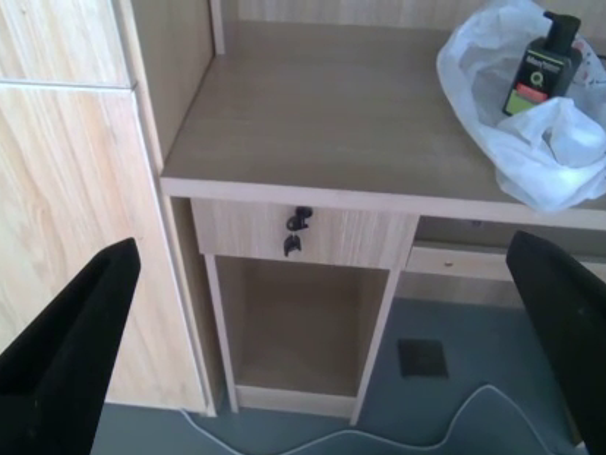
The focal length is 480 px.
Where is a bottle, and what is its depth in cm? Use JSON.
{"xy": [551, 60], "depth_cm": 56.3}
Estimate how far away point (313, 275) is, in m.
1.09
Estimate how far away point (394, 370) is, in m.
1.06
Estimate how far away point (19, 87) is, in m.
0.47
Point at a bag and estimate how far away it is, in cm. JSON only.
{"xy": [551, 145], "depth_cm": 48.5}
